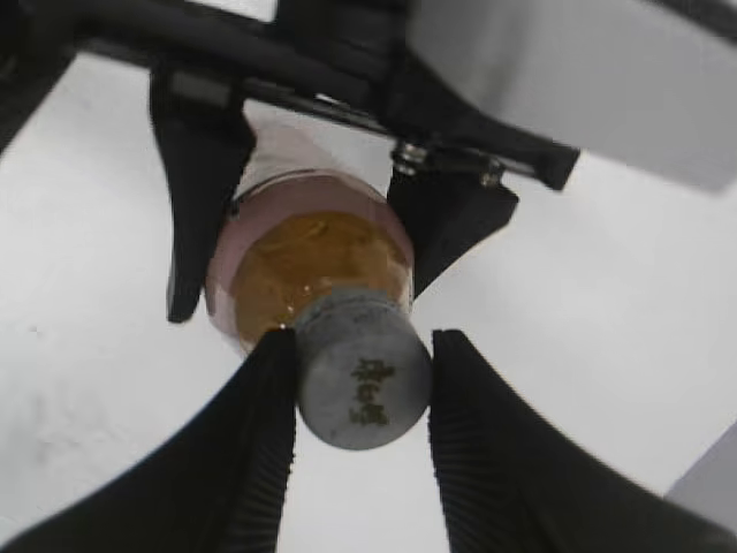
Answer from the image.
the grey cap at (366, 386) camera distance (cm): 10.8
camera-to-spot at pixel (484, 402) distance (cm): 8.8
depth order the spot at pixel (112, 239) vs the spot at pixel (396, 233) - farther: spot at pixel (112, 239)
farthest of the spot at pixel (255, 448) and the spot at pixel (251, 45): spot at pixel (251, 45)
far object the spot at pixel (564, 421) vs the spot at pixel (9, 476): spot at pixel (564, 421)
